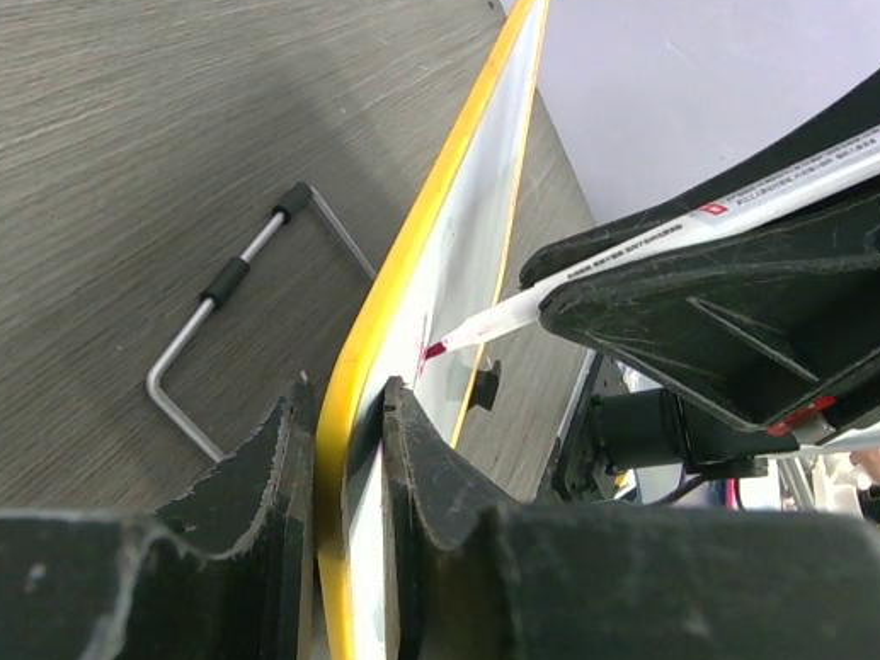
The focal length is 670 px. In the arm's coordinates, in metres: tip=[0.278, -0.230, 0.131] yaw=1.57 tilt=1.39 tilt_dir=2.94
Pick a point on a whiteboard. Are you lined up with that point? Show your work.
Whiteboard: pixel (405, 315)
Where the gripper would land if lowered straight down: (82, 474)
Gap right in the image ≈ -0.001 m
Gap up in the image ≈ 0.014 m
Image right, in the arm's axes = (cos(yaw), sin(yaw)) = (cos(1.57), sin(1.57)) = (0.001, 1.000)
Image up, in the arm's axes = (-sin(yaw), cos(yaw)) = (-1.000, 0.001)
Move = gap right × image right + gap up × image up = -0.001 × (0.001, 1.000) + 0.014 × (-1.000, 0.001) = (-0.014, -0.001) m
Goal = tip + move = (0.278, -0.230) + (-0.014, -0.001) = (0.264, -0.231) m
Length of the move = √((-0.014)² + (-0.001)²) = 0.014 m
Lined up (within 0.02 m)? 0.014 < 0.02, so yes
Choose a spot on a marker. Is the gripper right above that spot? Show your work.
Marker: pixel (799, 187)
Where the gripper would land if lowered straight down: (82, 474)
Gap right in the image ≈ 0.066 m
Gap up in the image ≈ 0.049 m
Image right, in the arm's axes = (cos(yaw), sin(yaw)) = (cos(1.57), sin(1.57)) = (0.001, 1.000)
Image up, in the arm's axes = (-sin(yaw), cos(yaw)) = (-1.000, 0.001)
Move = gap right × image right + gap up × image up = 0.066 × (0.001, 1.000) + 0.049 × (-1.000, 0.001) = (-0.049, 0.066) m
Goal = tip + move = (0.278, -0.230) + (-0.049, 0.066) = (0.229, -0.164) m
Length of the move = √((-0.049)² + 0.066²) = 0.082 m
Lined up (within 0.02 m)? 0.082 ≥ 0.02, so no
